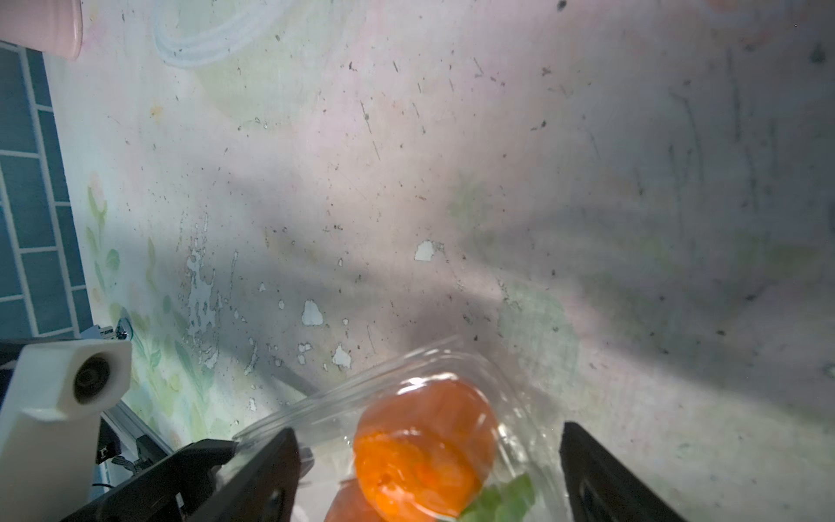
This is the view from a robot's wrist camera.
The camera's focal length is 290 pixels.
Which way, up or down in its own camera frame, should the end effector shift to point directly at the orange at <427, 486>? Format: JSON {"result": "down"}
